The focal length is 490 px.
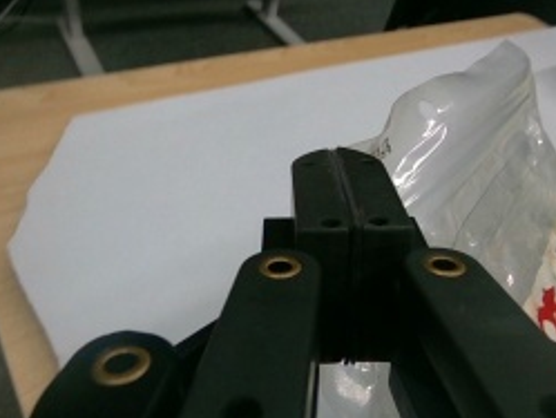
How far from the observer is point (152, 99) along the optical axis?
16.75 inches

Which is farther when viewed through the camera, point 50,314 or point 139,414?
point 50,314

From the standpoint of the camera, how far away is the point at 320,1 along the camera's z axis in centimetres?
228.4

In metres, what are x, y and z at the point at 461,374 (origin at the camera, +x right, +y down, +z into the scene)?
(0.022, 0.020, 0.057)

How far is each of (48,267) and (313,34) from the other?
1.93 m

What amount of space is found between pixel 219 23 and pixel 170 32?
0.22 meters

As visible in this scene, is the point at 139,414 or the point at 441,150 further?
the point at 441,150

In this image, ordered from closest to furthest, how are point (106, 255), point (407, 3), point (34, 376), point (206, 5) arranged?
point (34, 376) < point (106, 255) < point (407, 3) < point (206, 5)

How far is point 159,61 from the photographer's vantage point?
5.510 ft

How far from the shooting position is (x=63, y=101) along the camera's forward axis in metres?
0.41

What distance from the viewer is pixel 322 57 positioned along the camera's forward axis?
1.710 ft

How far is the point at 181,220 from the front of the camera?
31.2 cm

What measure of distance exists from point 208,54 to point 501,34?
128.8cm

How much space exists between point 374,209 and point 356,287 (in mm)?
15

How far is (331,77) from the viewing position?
1.549ft

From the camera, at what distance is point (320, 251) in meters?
0.09

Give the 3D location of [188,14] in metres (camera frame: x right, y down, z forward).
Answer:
(-0.353, -0.775, 1.955)
